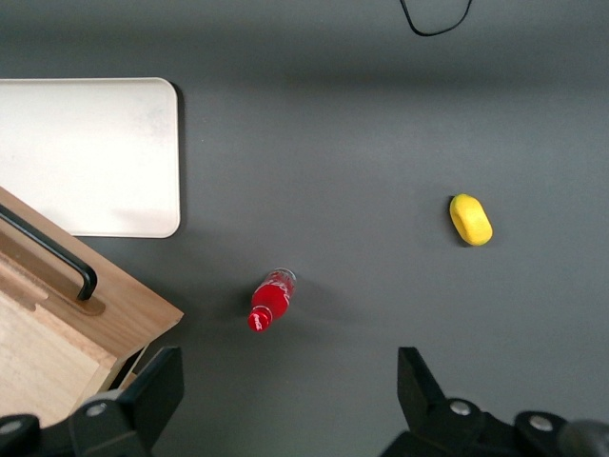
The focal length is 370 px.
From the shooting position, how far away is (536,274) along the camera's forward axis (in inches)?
24.09

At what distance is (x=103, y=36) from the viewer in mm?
612

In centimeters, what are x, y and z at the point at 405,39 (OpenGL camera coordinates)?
(15.5, 30.3, -58.3)

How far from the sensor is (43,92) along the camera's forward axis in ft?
2.063

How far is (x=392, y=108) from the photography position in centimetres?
59.6

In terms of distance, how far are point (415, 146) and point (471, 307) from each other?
0.292 metres

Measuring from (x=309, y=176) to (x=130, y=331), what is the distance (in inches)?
14.11

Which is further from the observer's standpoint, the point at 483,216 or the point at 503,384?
the point at 503,384

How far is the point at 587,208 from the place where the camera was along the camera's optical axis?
0.595 m

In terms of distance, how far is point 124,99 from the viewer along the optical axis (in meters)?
0.622

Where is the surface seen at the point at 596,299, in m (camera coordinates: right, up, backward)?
(0.483, -0.119, -0.611)

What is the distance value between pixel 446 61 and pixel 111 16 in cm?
55.7

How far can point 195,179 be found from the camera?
631 mm

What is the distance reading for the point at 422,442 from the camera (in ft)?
0.272

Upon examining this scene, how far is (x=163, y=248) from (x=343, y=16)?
1.622ft

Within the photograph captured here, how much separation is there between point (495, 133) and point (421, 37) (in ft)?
0.640

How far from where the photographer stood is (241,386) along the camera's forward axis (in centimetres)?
67.0

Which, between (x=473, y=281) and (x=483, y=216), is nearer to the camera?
(x=483, y=216)

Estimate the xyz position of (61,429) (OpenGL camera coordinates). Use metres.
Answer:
(-0.067, -0.055, -0.099)

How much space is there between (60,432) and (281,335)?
0.570m

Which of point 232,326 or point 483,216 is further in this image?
point 232,326
